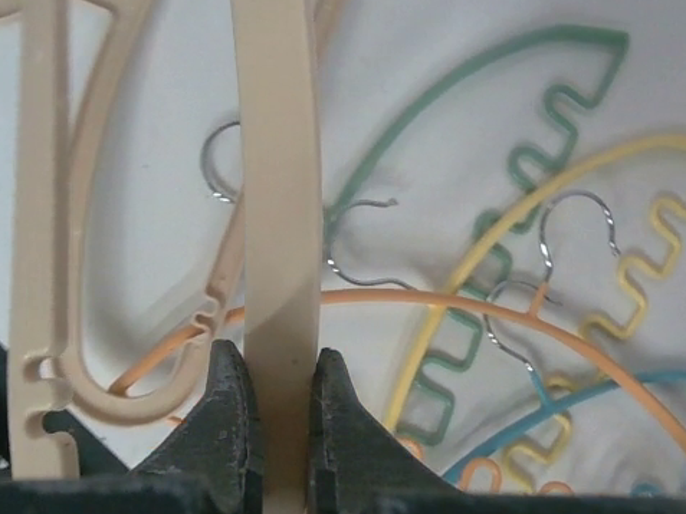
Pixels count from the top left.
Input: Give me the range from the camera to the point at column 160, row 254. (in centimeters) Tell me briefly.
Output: 34.0 cm, roughly.
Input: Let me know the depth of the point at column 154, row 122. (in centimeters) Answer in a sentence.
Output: It's 34.4 cm away.
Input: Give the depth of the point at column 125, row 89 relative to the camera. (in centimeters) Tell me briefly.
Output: Estimated at 34.1 cm.
